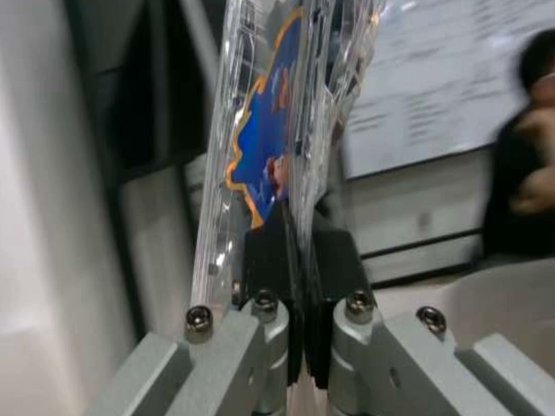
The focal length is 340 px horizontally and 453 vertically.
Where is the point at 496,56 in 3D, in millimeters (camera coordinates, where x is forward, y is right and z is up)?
(2256, 1452, 757)

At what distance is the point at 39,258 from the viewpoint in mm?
656

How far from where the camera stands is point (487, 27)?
7.309 ft

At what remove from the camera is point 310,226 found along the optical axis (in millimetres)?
120

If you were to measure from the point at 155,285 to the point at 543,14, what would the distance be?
2622mm

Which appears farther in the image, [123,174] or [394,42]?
[394,42]

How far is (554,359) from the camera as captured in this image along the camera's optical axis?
0.28 metres

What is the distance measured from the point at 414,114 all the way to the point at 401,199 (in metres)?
0.52

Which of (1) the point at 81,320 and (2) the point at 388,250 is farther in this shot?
(2) the point at 388,250

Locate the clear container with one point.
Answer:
(277, 112)

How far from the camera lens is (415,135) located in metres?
2.45

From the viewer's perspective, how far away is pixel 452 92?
2.36m

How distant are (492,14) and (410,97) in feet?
2.02

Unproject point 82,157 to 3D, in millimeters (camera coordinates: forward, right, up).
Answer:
(795, -480, 92)

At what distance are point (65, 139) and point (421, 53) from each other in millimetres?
2266

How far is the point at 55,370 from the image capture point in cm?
65.5

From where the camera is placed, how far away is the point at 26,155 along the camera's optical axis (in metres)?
0.64

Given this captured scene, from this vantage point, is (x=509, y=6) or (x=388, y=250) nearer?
(x=509, y=6)
